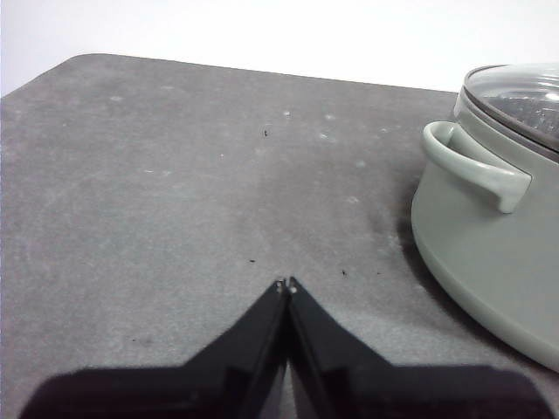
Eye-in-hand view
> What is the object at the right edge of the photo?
It is a pale grey-green cooking pot with a side handle and a glass lid.
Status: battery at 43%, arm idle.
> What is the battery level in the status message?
The battery level is 43%.
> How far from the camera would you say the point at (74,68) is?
About 63.4 centimetres.
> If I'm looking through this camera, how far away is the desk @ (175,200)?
About 36.5 centimetres.
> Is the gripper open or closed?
It looks closed.
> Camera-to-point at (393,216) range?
About 38.7 centimetres.
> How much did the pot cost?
I can't tell the pot's price from a photo.
